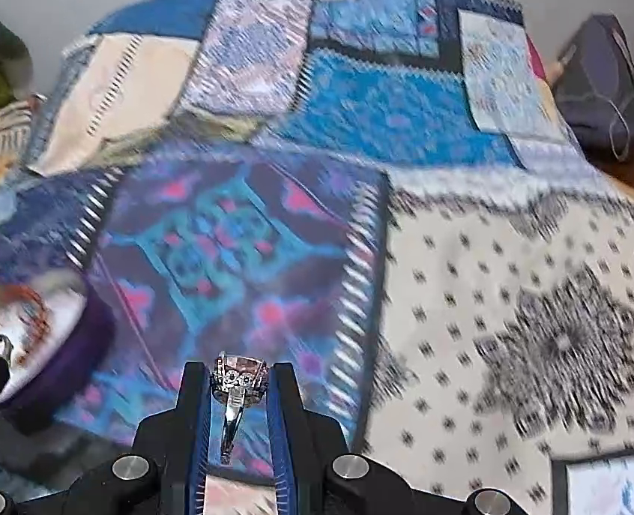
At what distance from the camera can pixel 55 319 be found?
234 mm

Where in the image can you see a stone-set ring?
(239,384)

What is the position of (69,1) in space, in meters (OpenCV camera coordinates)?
(-0.825, -0.922, 1.277)

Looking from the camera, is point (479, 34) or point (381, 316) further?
point (479, 34)

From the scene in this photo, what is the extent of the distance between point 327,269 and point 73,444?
0.178 meters

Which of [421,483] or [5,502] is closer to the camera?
[5,502]

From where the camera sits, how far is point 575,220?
10.50 inches

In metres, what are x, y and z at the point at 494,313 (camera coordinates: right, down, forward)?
(0.104, 0.031, 0.252)

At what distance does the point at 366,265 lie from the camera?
0.907 ft

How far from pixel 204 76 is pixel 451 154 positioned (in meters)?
0.365

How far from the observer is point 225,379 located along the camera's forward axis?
118mm

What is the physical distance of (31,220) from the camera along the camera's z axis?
0.325 metres

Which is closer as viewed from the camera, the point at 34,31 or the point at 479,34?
the point at 479,34

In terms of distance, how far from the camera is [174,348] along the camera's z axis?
256 millimetres

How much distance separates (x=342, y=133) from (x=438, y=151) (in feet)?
0.351

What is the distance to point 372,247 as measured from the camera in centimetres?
28.3

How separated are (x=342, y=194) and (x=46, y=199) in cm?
24.4

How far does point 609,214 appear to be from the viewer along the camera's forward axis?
269 millimetres
